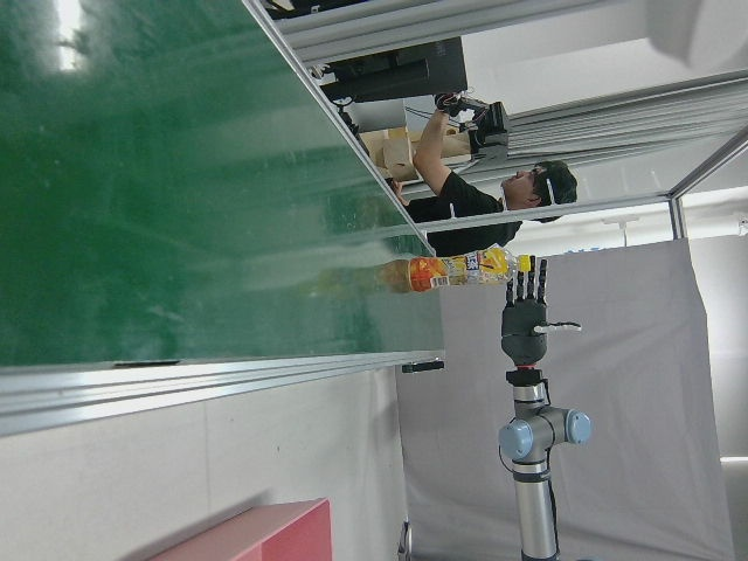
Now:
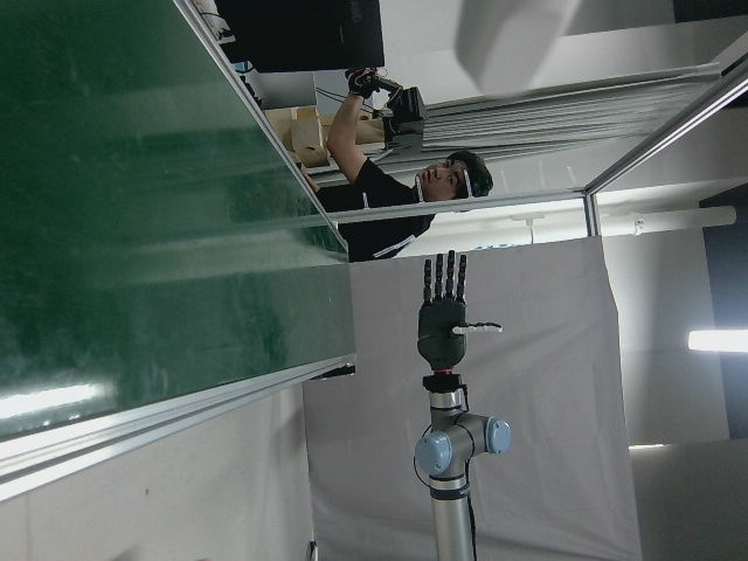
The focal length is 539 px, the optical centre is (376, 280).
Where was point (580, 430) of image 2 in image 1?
[667, 430]
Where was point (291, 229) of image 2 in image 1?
[383, 238]
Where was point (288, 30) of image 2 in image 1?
[381, 68]
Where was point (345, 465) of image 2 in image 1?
[436, 455]
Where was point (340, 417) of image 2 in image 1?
[431, 411]
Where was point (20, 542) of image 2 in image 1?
[203, 467]
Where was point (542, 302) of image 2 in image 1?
[627, 303]
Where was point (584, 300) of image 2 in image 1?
[671, 302]
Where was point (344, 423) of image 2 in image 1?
[434, 416]
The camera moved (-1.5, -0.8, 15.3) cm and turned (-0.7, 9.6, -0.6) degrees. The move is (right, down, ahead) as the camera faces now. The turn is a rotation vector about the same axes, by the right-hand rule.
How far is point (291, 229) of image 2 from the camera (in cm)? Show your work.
In image 1: (383, 238)
Lens distortion: small
Corrected for the turn = (383, 238) rotated by (0.7, -9.6, 0.6) degrees = (292, 230)
Disparity in x = 292 − 291 = 1 px, too small to triangulate
Depth ≈ 68.6 cm
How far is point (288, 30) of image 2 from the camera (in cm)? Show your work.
In image 1: (381, 68)
Lens distortion: small
Corrected for the turn = (381, 68) rotated by (0.7, -9.6, 0.6) degrees = (292, 57)
Disparity in y = 57 − 30 = 27 px
Pixels from centre = 57 − 280 = -223 px
Depth = (focal length × move down − pixels from centre × move ahead) ÷ disparity = (539 × (-0.8) − (-223) × 15.3) ÷ 27 = (-431.2 − (-3411.9)) ÷ 27 = 2980.7 ÷ 27 = 110.4 cm
